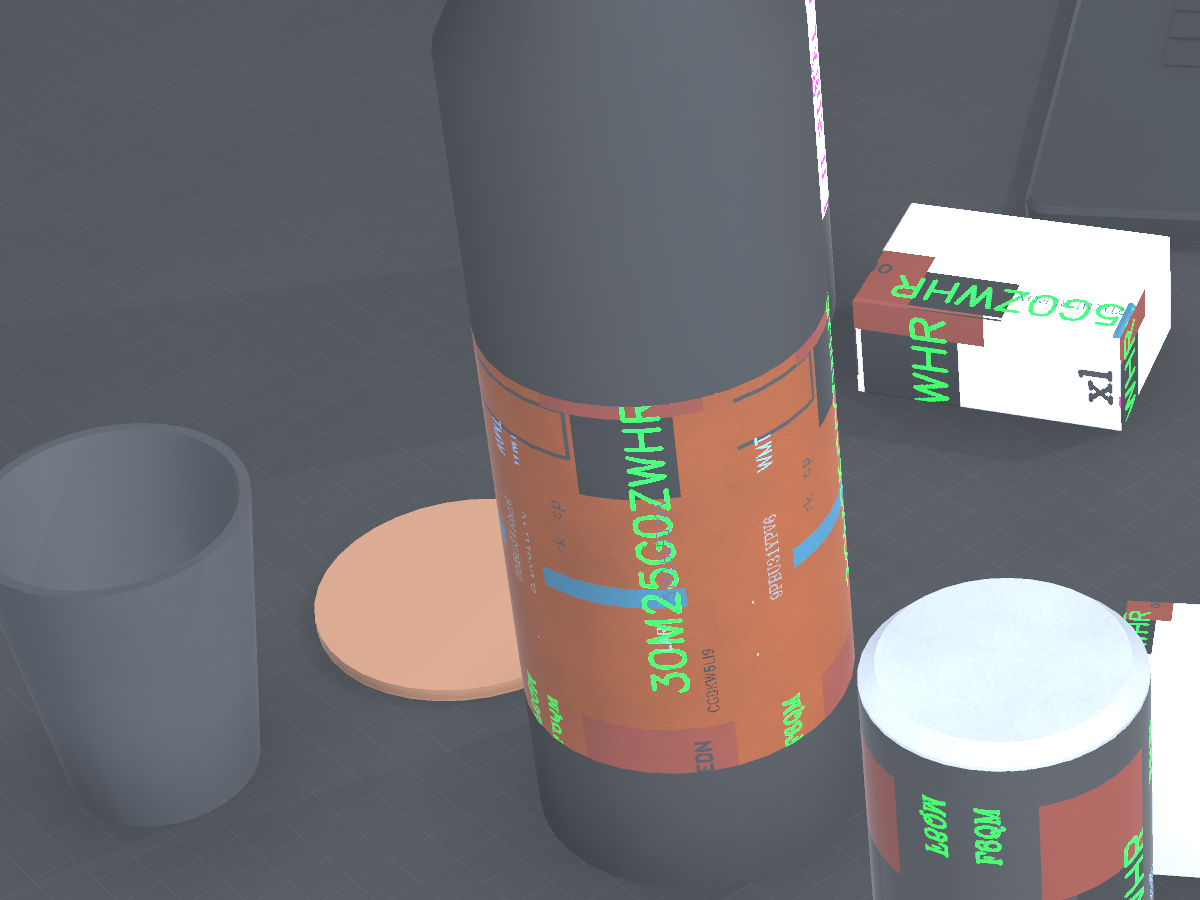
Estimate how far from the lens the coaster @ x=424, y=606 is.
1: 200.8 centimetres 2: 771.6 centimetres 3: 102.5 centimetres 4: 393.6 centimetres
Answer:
3: 102.5 centimetres
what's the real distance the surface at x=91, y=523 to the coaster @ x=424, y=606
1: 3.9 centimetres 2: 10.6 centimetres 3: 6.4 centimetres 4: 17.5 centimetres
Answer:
2: 10.6 centimetres
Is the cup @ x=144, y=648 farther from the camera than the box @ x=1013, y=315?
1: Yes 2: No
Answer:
2: No
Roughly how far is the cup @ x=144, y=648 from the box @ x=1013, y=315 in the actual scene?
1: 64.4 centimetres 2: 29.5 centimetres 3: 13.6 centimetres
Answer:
2: 29.5 centimetres
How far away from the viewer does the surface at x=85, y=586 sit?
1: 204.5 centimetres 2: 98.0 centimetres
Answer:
2: 98.0 centimetres
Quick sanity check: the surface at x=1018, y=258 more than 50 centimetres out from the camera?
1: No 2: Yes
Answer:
2: Yes
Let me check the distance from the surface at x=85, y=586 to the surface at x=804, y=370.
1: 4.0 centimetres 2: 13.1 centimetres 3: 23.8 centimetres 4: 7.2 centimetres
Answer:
3: 23.8 centimetres
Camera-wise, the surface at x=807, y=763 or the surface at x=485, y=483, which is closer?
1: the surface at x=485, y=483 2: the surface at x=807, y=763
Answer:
2: the surface at x=807, y=763
